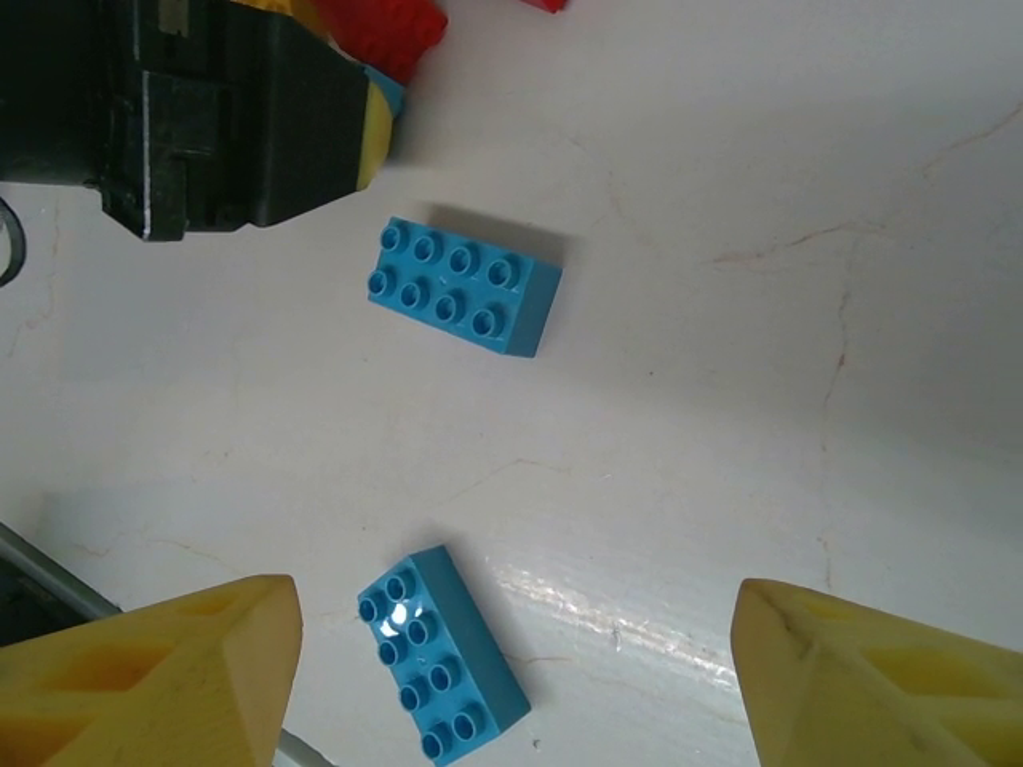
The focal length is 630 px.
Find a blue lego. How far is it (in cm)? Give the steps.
Location: (459, 691)
Opposite edges: (394, 678), (487, 628)
Size in the image = √((487 - 394)² + (678 - 628)²) = 106 px
True size ≈ 3.6 cm
Distance = focal length × true size / size in the image = 630 × 3.6 / 106 = 21.4 cm
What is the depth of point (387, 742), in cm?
24.1
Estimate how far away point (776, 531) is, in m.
0.170
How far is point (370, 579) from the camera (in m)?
0.249
